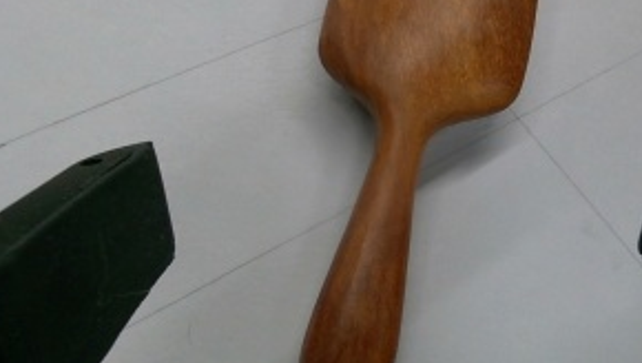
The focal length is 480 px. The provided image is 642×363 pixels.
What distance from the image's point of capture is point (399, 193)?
0.540 feet

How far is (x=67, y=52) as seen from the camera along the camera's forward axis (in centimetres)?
23.0

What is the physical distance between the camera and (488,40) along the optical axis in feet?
0.583

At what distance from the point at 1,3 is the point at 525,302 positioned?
267 mm

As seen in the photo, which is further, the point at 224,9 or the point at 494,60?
the point at 224,9

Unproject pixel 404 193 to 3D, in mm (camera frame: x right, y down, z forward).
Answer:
(29, 4, 165)

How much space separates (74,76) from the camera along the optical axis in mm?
223

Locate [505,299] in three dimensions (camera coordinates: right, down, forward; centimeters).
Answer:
(7.0, 4.4, 17.2)

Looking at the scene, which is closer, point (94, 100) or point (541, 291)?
point (541, 291)

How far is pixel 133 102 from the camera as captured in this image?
21.6 centimetres

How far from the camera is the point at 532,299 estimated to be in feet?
0.564

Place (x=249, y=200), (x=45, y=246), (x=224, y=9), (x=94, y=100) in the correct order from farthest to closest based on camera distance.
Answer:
(x=224, y=9) → (x=94, y=100) → (x=249, y=200) → (x=45, y=246)

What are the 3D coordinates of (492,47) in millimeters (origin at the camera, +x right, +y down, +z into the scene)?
(65, -50, 177)

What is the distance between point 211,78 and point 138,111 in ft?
0.111

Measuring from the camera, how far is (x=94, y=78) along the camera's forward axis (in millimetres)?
223

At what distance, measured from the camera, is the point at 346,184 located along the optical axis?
0.196m

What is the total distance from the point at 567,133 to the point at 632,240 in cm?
5.3

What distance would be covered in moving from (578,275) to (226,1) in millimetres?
203

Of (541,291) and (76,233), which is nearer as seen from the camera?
(76,233)

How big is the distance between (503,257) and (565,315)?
0.101 feet

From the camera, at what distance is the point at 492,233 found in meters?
0.184

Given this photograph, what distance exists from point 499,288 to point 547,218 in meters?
0.038

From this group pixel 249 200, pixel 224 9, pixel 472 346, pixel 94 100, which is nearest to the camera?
pixel 472 346
